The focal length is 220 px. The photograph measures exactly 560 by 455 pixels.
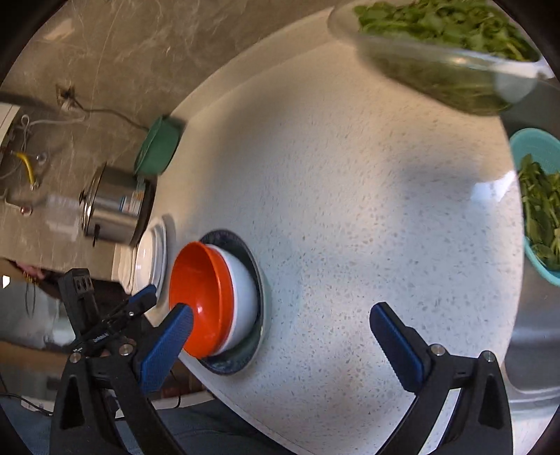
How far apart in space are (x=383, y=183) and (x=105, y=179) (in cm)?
64.7

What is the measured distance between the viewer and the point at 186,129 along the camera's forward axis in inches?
20.43

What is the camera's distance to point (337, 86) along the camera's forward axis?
0.685 ft

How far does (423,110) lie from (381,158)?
7.1cm

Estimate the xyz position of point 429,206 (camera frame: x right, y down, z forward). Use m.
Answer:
(0.114, -0.028, 0.136)

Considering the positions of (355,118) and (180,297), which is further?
(180,297)

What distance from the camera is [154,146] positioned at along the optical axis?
18.19 inches

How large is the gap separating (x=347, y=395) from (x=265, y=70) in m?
0.507

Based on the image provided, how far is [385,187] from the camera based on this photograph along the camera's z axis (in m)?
0.162

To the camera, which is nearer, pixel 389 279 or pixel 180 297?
pixel 389 279

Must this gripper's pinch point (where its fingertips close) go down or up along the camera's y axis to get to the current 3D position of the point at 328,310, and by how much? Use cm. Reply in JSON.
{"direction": "down", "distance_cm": 2.2}

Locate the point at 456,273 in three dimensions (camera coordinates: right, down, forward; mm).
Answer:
(126, 22, 115)

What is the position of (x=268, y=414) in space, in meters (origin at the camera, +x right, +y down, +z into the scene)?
(-0.014, 0.197, 0.189)

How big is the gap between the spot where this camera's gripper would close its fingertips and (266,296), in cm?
9.6

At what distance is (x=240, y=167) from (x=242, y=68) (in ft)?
0.800

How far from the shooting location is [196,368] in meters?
0.286

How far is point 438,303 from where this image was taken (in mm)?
120

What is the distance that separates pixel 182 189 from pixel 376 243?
1.336 ft

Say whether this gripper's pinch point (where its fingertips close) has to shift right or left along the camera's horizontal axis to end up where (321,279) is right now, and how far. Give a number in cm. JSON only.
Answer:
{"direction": "right", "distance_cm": 3.4}

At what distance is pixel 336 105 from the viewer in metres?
0.207

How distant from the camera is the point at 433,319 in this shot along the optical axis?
0.119 meters

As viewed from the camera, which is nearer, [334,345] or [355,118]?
[334,345]

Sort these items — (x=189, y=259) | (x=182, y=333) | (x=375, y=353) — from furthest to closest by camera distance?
(x=189, y=259) → (x=375, y=353) → (x=182, y=333)

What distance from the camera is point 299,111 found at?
241 millimetres

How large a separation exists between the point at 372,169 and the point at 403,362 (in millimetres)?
157

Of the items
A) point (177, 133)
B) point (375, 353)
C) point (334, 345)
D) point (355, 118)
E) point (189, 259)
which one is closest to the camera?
point (375, 353)

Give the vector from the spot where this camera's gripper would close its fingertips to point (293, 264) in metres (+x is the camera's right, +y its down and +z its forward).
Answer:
(0.011, -0.016, 0.079)
